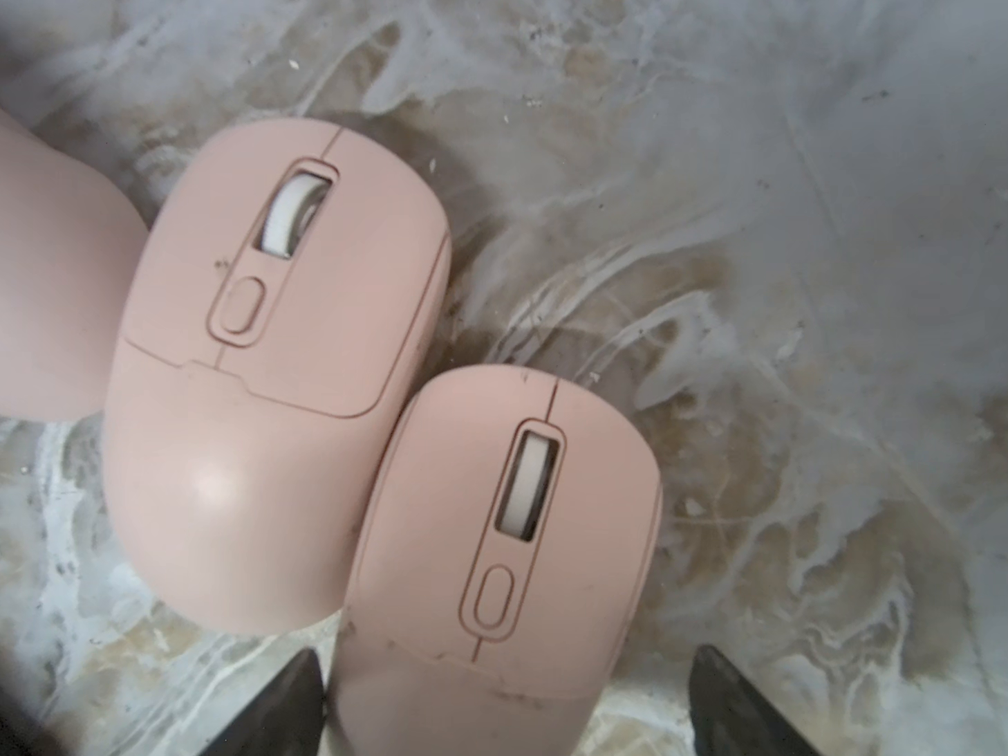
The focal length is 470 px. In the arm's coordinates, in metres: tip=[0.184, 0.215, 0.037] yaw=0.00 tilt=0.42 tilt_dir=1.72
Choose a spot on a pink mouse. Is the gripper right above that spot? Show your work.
Pink mouse: pixel (508, 537)
Where the gripper would land: (513, 675)
Offset right in the picture ≈ 0.000 m
Offset up in the picture ≈ 0.029 m
Picture right, in the arm's axes = (cos(yaw), sin(yaw)) = (cos(0.00), sin(0.00)) = (1.000, 0.000)
Picture up, in the arm's axes = (-sin(yaw), cos(yaw)) = (0.000, 1.000)
Move = offset right × picture right + offset up × picture up = 0.000 × (1.000, 0.000) + 0.029 × (0.000, 1.000) = (0.000, 0.029) m
Target = tip + move = (0.184, 0.215) + (0.000, 0.029) = (0.184, 0.244) m
Distance to move = √(0.000² + 0.029²) = 0.029 m
Lined up (within 0.02 m)? 0.029 ≥ 0.02, so no
